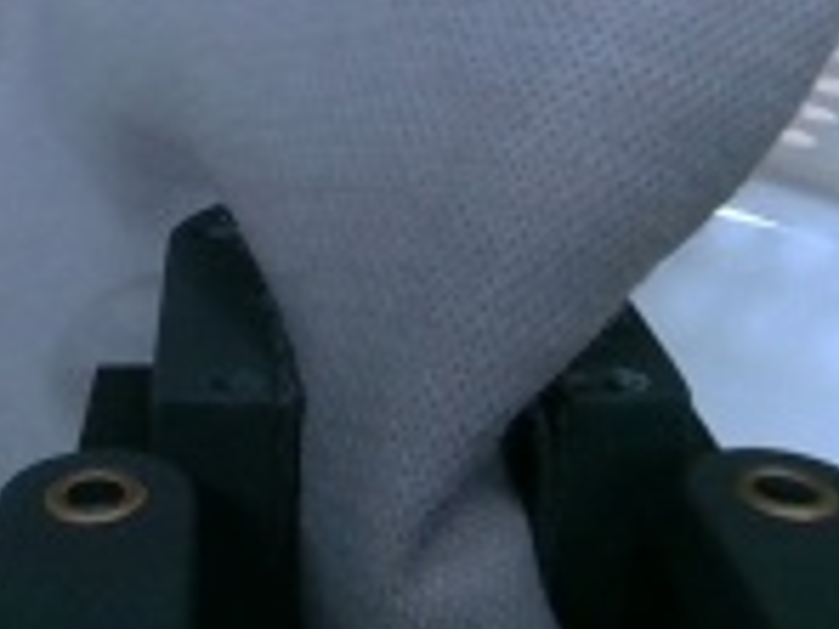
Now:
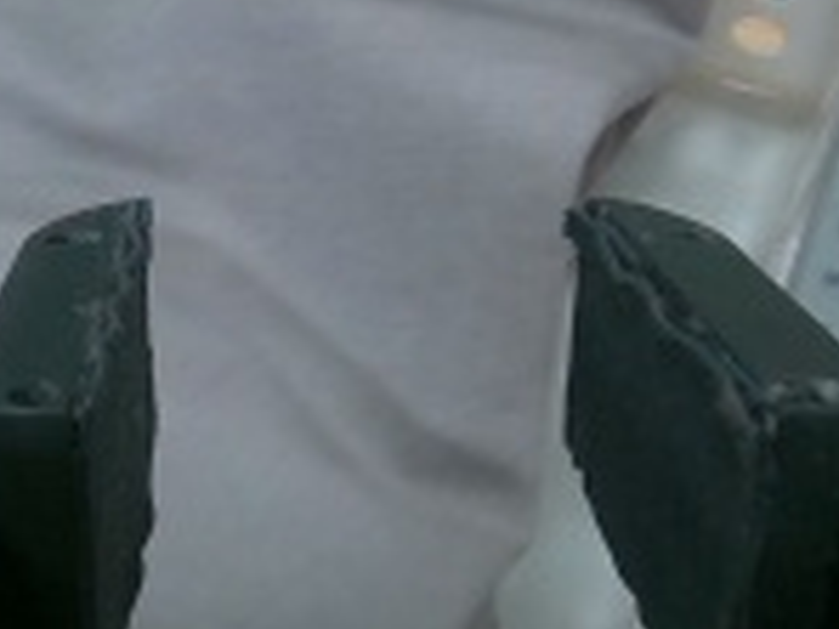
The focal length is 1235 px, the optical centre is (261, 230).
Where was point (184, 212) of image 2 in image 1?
hidden
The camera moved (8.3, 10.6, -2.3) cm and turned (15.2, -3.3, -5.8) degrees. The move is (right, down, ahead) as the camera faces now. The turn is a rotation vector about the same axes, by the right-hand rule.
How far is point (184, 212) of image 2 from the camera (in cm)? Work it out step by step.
Same point in image 1: hidden, so can't triangulate
Estimated depth: about 20.7 cm
